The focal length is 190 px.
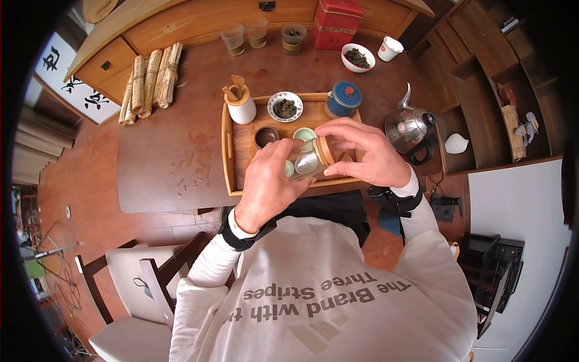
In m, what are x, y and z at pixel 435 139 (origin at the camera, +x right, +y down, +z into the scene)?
(0.386, -0.120, 0.387)

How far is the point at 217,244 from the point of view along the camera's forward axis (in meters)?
0.280

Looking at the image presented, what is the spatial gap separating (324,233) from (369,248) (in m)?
1.020

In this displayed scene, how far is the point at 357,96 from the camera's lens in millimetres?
380

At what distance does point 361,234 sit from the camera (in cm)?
55.7

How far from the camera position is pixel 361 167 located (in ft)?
0.821

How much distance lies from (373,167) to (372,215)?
1031mm

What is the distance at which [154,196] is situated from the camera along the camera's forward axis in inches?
17.86

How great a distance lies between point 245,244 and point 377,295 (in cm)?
20.8

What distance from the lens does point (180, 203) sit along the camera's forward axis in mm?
454

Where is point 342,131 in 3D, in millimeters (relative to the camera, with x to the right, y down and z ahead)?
(65, -69, 236)

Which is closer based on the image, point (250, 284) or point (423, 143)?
point (250, 284)

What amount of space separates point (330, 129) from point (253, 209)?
6.14 inches

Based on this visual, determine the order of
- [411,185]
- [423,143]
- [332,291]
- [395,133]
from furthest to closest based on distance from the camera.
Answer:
[395,133] → [423,143] → [411,185] → [332,291]

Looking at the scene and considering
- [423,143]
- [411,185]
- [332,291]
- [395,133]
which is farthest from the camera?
[395,133]

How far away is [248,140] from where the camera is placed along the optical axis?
463 millimetres

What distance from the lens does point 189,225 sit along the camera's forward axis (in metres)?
1.075

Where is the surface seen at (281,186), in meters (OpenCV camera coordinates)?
(-0.017, 0.005, 0.267)

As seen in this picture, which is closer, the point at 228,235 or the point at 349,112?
the point at 228,235

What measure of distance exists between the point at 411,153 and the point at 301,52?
1.576 feet

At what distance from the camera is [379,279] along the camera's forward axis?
0.743ft

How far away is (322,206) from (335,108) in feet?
0.913

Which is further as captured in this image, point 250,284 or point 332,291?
point 250,284
